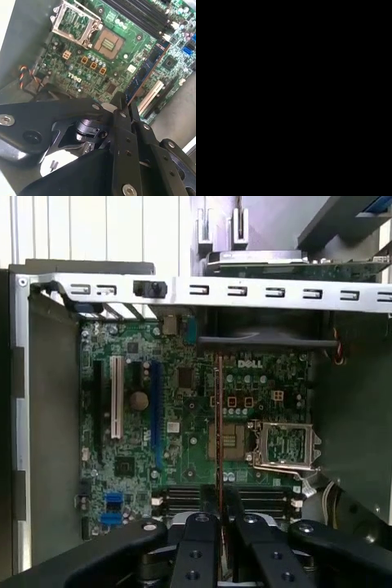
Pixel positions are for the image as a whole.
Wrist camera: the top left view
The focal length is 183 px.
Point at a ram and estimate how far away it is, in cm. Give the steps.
Position in the image: (148, 68)
Edge pixels: (126, 98), (165, 40)
Size in pixels = sqrt((165 - 126)^2 + (98 - 40)^2) = 70 px
Real size ≈ 5.4 cm
Distance = focal length * real size / size in pixels = 183 * 5.4 / 70 = 14.1 cm
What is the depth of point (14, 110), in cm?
7.7
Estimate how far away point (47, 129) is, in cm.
7.7
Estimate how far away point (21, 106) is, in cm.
8.1
